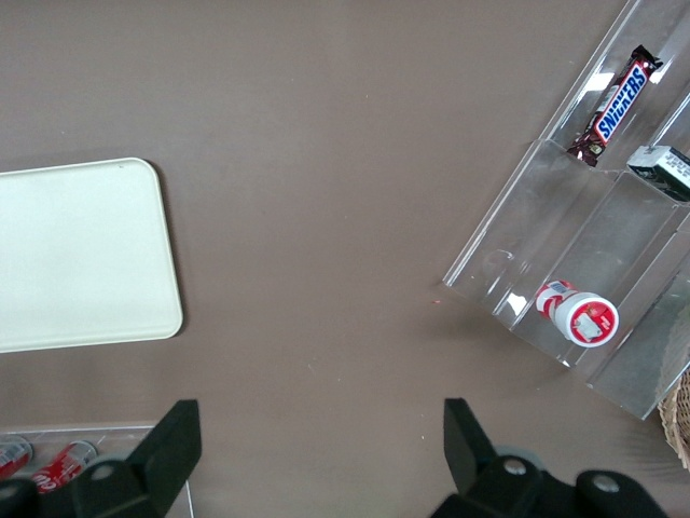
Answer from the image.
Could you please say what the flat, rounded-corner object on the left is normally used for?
Carrying or holding items
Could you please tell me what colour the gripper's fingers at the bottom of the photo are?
The gripper's fingers are black.
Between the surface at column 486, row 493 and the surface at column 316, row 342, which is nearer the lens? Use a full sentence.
Measured from the camera, the closer of the surface at column 316, row 342 and the surface at column 486, row 493 is the surface at column 486, row 493.
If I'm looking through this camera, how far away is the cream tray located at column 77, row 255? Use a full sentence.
Measured from the camera, the cream tray located at column 77, row 255 is 617mm away.
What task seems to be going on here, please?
Picking up or sorting small items
